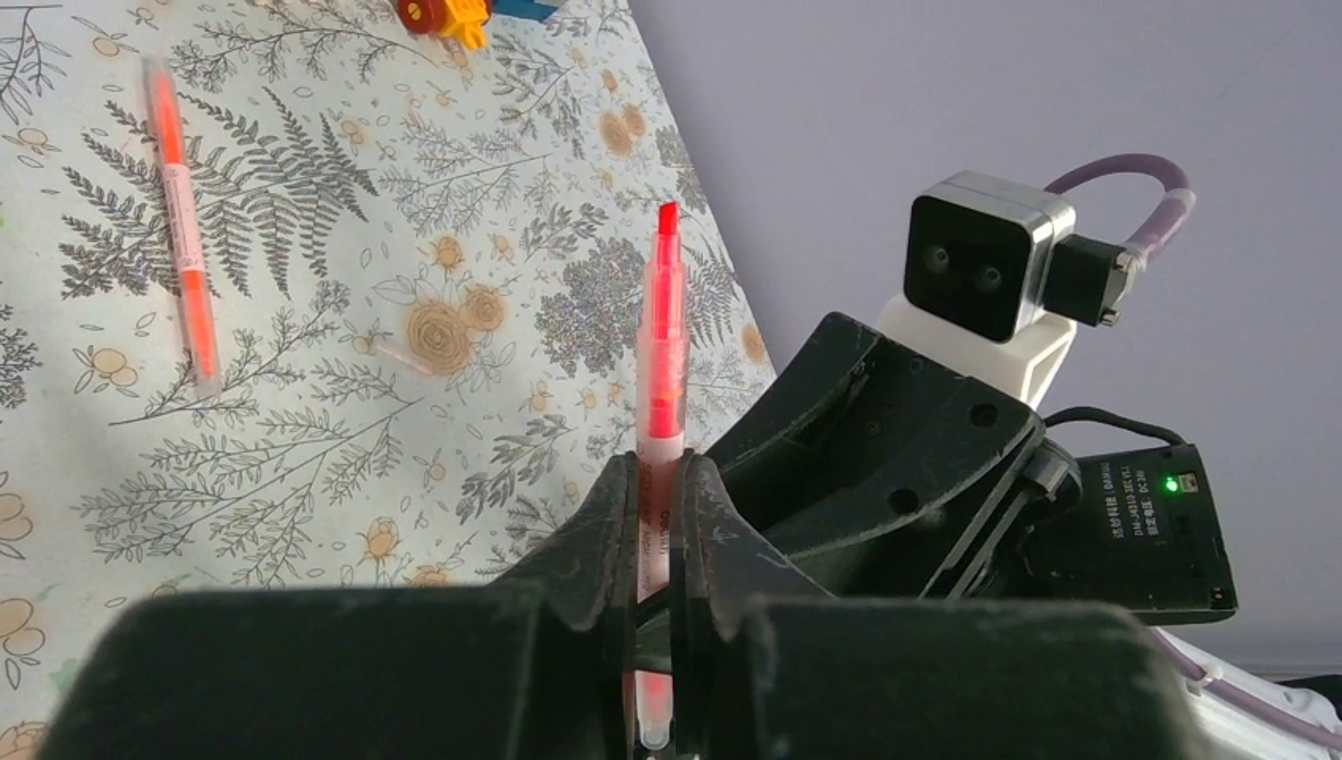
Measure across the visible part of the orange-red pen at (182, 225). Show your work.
True span ≈ 15.5 cm
Opposite edges: (156, 59), (210, 395)
Span in the image = √((210 - 156)² + (395 - 59)²) = 340 px
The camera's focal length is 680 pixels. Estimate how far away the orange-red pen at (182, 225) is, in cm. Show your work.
Depth = focal length · true span / span in the image = 680 · 15.5 / 340 = 31.0 cm
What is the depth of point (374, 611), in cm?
3.3
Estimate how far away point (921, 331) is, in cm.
22.0
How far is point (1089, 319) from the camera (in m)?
0.196
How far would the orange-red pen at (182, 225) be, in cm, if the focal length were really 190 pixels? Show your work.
Depth = focal length · true span / span in the image = 190 · 15.5 / 340 = 8.7 cm
